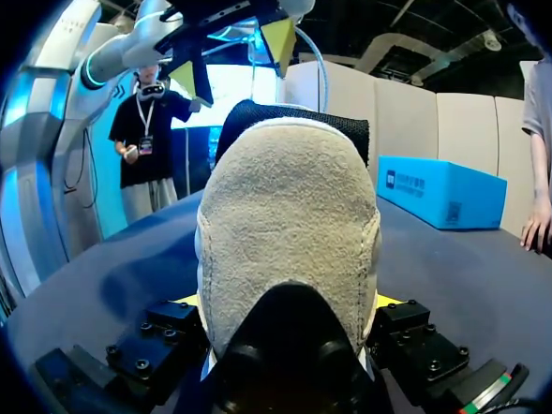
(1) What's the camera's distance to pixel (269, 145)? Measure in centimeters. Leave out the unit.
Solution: 7.0
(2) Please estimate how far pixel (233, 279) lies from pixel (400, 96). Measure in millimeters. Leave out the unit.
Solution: 2385
